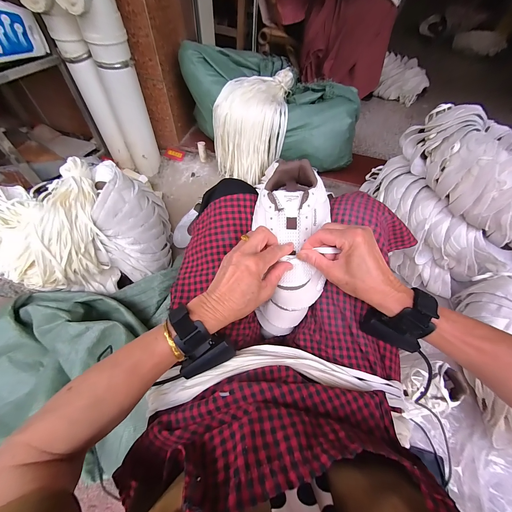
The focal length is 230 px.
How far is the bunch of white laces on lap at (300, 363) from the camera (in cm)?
31.7
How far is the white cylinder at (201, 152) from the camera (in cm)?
100.7
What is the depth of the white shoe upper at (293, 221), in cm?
36.6
